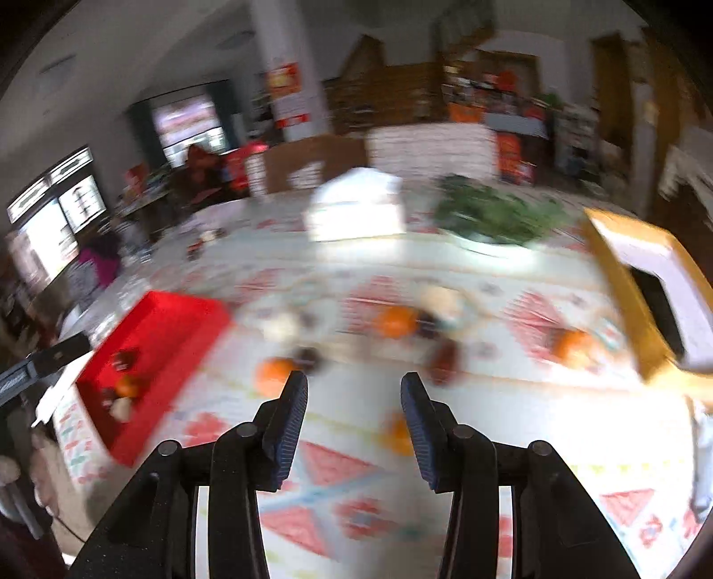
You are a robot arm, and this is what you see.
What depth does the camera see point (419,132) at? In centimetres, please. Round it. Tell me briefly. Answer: The depth is 73cm.
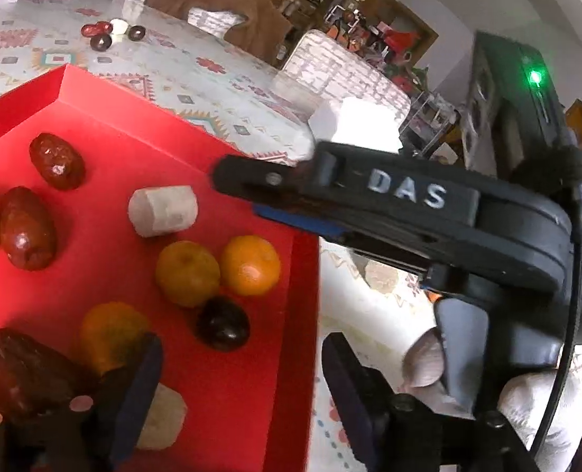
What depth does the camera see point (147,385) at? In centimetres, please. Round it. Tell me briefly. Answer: The depth is 9cm.
